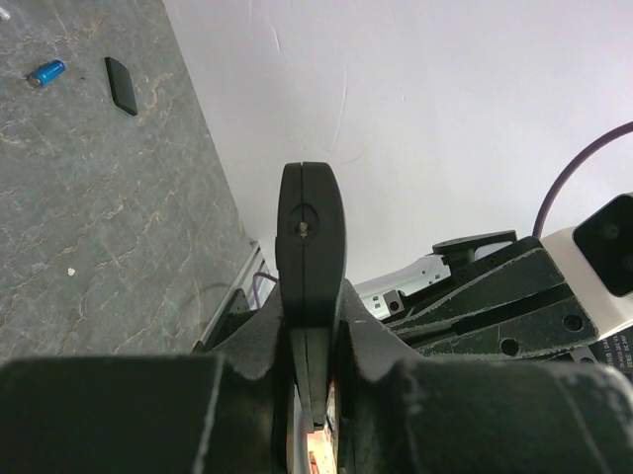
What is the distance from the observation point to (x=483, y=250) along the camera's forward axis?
22.05 inches

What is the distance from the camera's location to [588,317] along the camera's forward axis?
17.8cm

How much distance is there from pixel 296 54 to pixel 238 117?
0.514ft

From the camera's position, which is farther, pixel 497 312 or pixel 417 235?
pixel 417 235

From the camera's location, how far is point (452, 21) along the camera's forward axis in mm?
689

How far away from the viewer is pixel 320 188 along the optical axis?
0.079 meters

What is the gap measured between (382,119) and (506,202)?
312 millimetres

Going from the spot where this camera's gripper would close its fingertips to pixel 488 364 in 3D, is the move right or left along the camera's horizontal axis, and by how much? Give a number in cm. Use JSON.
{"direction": "right", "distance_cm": 1.7}

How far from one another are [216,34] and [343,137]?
29.8cm

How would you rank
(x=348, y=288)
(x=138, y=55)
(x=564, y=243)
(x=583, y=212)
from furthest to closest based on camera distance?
(x=583, y=212), (x=138, y=55), (x=564, y=243), (x=348, y=288)

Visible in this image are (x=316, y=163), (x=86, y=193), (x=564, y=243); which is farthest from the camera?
(x=86, y=193)

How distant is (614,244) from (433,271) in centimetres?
37.2

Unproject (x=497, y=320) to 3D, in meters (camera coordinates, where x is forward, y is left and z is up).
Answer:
(0.184, -0.083, -0.039)

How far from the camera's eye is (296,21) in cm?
69.4

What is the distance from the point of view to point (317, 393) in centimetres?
10.0

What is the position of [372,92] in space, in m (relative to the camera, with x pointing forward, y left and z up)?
(0.734, -0.094, 0.277)

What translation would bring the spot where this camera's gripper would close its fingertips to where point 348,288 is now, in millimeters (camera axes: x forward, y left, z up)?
(-18, -11, 2)

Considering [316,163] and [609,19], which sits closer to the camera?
[316,163]

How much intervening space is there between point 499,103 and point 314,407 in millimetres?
772

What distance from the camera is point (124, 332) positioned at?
0.340 meters

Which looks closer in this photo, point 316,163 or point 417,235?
point 316,163

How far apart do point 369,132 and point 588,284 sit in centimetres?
60.7

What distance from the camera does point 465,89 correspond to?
2.384 feet

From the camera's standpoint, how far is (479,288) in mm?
190

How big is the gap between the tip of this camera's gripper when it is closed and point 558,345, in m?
0.118

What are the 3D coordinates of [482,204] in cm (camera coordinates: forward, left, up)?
(80.2, -33.1, 6.8)

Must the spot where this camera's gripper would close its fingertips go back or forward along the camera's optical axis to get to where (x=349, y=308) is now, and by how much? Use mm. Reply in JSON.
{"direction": "back", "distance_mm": 39}
